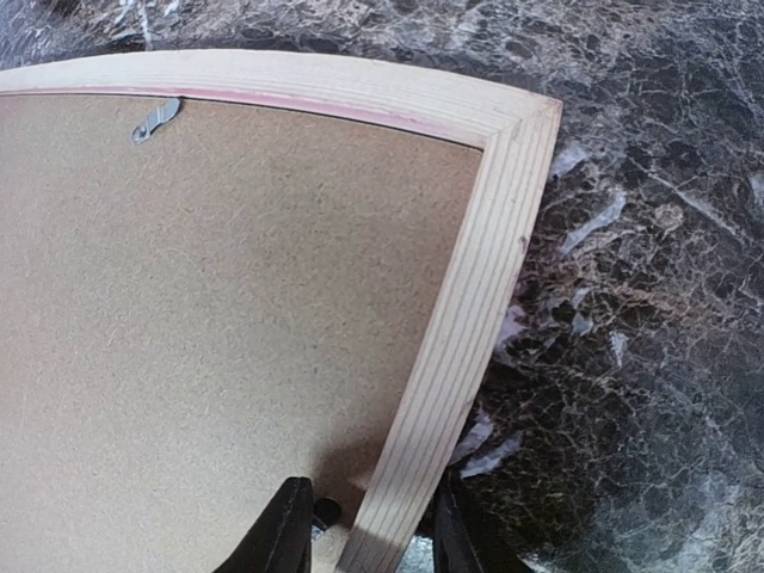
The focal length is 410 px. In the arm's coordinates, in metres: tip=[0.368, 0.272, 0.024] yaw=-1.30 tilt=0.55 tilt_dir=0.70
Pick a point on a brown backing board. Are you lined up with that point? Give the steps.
Brown backing board: pixel (219, 285)
Going straight down, the gripper lands at: (373, 493)
Gap right in the picture ≈ -0.046 m
Gap up in the picture ≈ 0.054 m
Picture right, in the arm's axes = (cos(yaw), sin(yaw)) = (cos(-1.30), sin(-1.30)) = (0.267, -0.964)
Picture up, in the arm's axes = (-sin(yaw), cos(yaw)) = (0.964, 0.267)
Move = gap right × picture right + gap up × picture up = -0.046 × (0.267, -0.964) + 0.054 × (0.964, 0.267) = (0.040, 0.059) m
Target = tip + move = (0.368, 0.272) + (0.040, 0.059) = (0.408, 0.331) m
Distance to move = √(0.040² + 0.059²) = 0.071 m
Lined up (within 0.02 m)? 0.071 ≥ 0.02, so no
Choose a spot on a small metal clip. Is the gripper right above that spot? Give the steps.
Small metal clip: pixel (165, 112)
Going straight down, the gripper lands at: (373, 493)
Gap right in the picture ≈ -0.072 m
Gap up in the picture ≈ 0.113 m
Picture right, in the arm's axes = (cos(yaw), sin(yaw)) = (cos(-1.30), sin(-1.30)) = (0.267, -0.964)
Picture up, in the arm's axes = (-sin(yaw), cos(yaw)) = (0.964, 0.267)
Move = gap right × picture right + gap up × picture up = -0.072 × (0.267, -0.964) + 0.113 × (0.964, 0.267) = (0.090, 0.100) m
Target = tip + move = (0.368, 0.272) + (0.090, 0.100) = (0.458, 0.372) m
Distance to move = √(0.090² + 0.100²) = 0.135 m
Lined up (within 0.02 m)? 0.135 ≥ 0.02, so no
